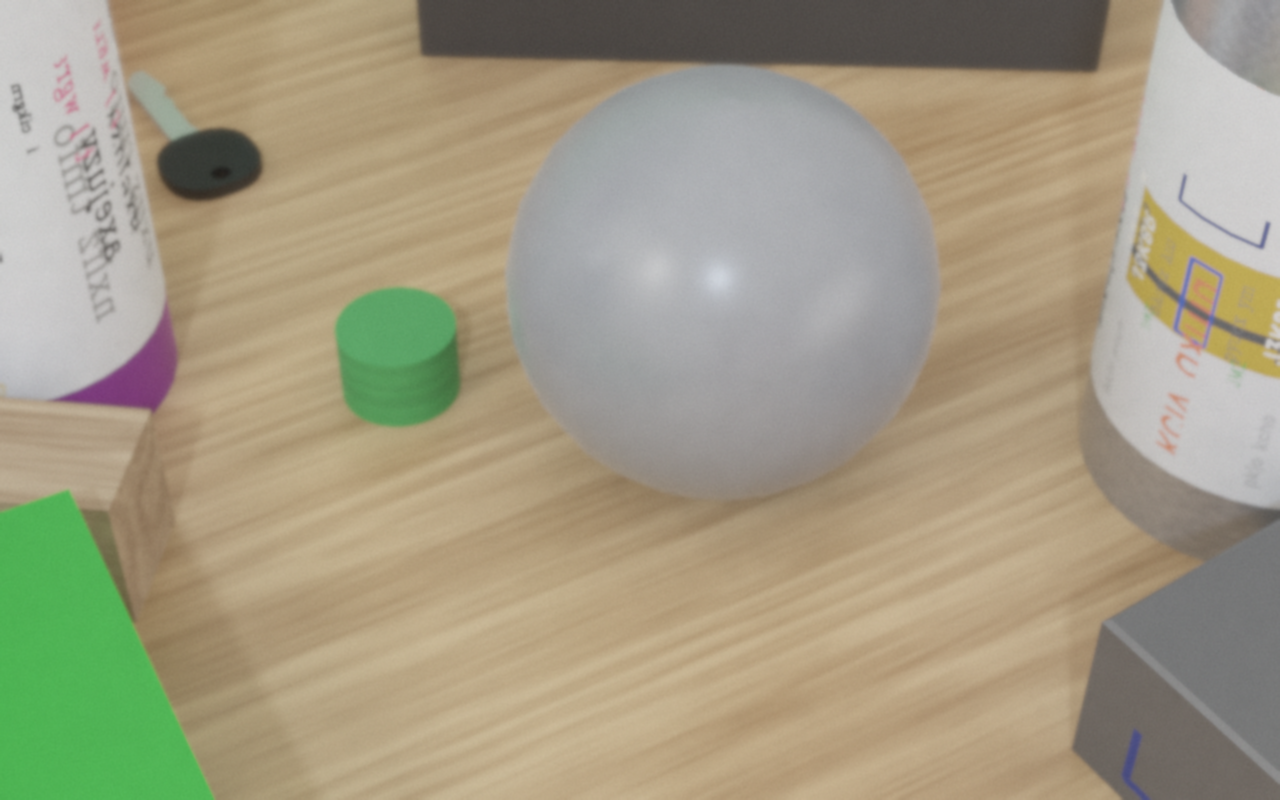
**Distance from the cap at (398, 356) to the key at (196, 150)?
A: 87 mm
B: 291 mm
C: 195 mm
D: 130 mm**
A: 87 mm

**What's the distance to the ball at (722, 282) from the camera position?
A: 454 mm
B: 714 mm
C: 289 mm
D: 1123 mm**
C: 289 mm

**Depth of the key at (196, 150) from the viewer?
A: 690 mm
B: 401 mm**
B: 401 mm

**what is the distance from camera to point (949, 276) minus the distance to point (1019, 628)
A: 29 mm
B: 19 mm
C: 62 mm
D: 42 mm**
C: 62 mm

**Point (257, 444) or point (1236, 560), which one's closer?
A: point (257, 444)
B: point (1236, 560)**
B: point (1236, 560)

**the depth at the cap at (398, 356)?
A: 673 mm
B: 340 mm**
B: 340 mm

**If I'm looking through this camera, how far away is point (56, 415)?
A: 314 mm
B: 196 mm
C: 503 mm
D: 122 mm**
A: 314 mm

